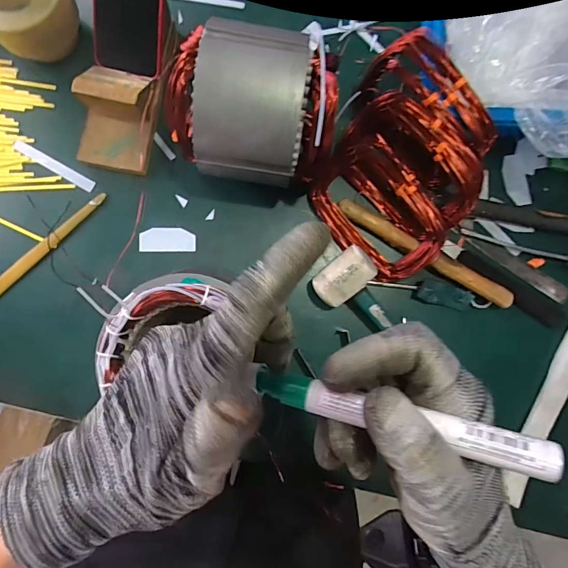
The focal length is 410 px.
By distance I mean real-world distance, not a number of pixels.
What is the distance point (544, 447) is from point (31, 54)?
62.3 cm

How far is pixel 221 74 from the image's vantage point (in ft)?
1.256

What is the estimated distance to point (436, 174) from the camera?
51.2cm

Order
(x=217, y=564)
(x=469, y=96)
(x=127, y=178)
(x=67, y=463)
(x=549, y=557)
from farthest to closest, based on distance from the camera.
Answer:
(x=549, y=557)
(x=127, y=178)
(x=469, y=96)
(x=217, y=564)
(x=67, y=463)

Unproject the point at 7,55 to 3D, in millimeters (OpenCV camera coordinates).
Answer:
(-359, -296, 539)

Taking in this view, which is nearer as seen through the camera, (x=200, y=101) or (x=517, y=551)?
(x=517, y=551)

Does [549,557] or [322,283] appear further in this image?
[549,557]

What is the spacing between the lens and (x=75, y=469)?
0.171m

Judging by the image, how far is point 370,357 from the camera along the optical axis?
0.174 m

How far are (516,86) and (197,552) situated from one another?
0.577 metres

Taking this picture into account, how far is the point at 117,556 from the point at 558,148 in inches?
22.89

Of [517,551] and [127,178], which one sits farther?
[127,178]

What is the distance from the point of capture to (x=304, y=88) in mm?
388

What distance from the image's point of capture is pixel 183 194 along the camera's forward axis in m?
0.531

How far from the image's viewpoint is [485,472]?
172mm

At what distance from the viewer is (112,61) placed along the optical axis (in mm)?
640

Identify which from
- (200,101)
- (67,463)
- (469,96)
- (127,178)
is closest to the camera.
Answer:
(67,463)

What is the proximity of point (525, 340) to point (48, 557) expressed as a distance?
0.557 metres

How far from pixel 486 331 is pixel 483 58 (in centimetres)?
33.9

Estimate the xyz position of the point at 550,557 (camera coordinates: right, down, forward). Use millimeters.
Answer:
(875, 900, 1338)

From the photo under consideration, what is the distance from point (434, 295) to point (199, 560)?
15.55 inches

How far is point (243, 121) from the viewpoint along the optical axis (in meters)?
0.406

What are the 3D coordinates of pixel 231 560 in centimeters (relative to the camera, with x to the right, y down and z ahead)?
(-4.3, 23.0, 34.1)
